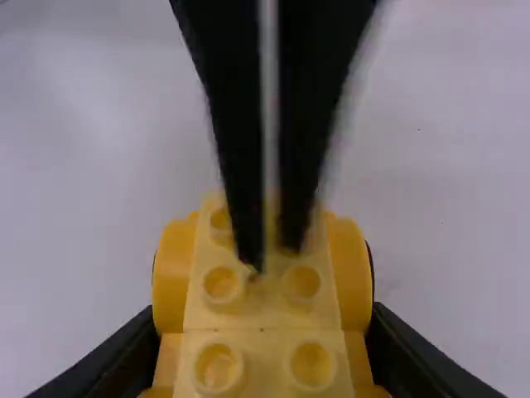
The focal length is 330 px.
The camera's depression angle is 49°.
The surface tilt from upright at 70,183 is 90°.
